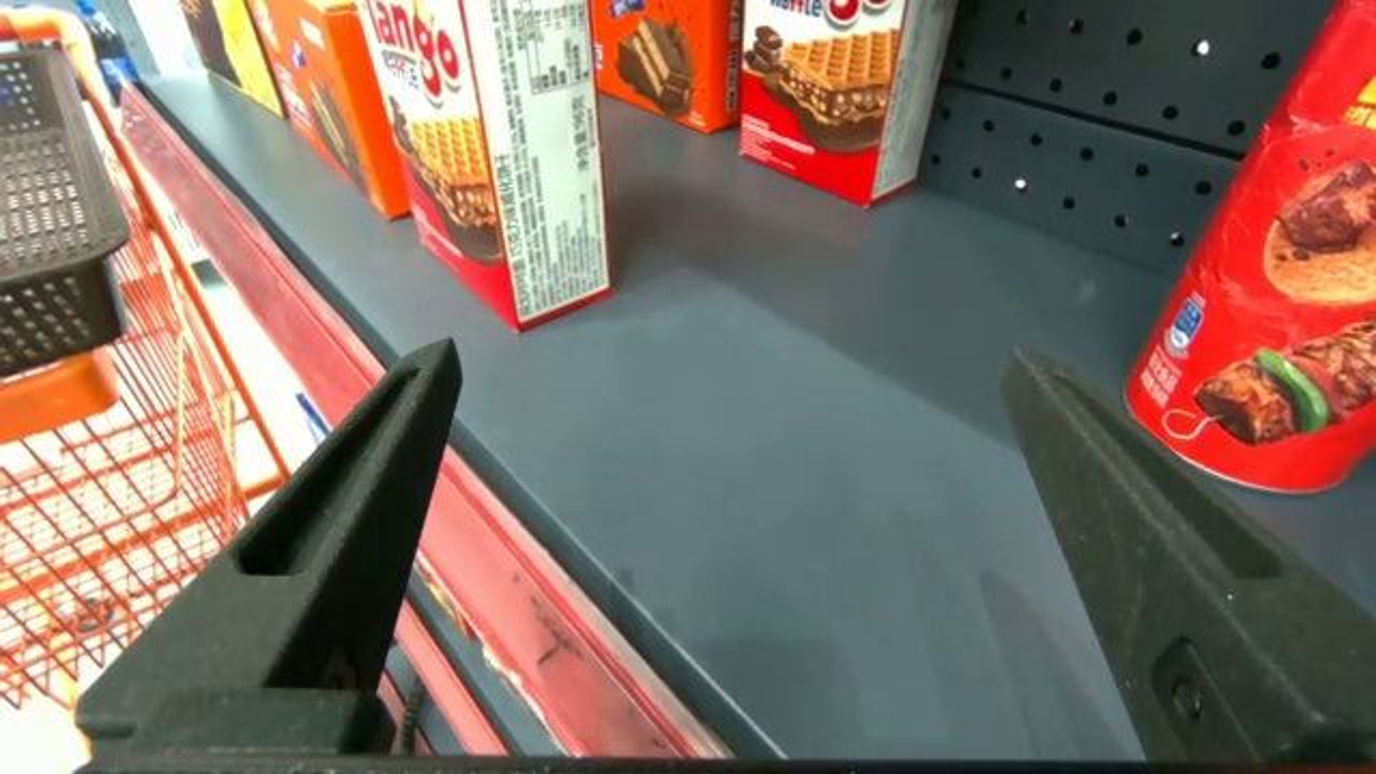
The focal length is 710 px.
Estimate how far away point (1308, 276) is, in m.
0.20
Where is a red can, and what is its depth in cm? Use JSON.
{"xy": [1254, 375], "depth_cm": 21.5}
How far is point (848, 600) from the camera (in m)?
0.20
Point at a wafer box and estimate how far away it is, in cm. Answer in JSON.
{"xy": [839, 54], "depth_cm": 35.3}
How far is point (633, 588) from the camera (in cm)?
19.9
